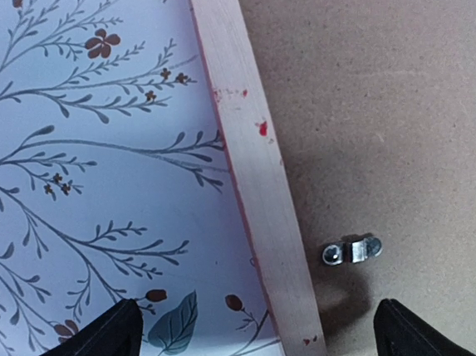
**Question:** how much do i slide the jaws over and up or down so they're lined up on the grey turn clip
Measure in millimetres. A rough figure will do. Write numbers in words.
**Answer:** Right twenty-nine millimetres and up nineteen millimetres.

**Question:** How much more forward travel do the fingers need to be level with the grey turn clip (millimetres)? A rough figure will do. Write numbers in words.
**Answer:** Fifteen millimetres.

